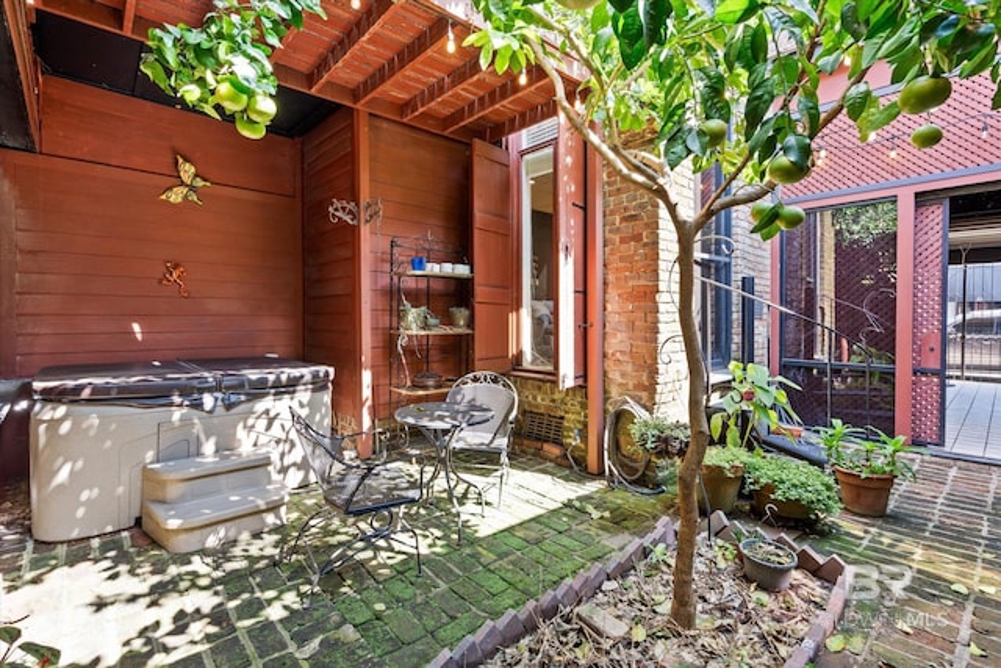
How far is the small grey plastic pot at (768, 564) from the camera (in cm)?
200.8
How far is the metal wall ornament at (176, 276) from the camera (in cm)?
407.0
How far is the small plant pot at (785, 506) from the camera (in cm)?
280.7
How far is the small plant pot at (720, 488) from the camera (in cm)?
297.9
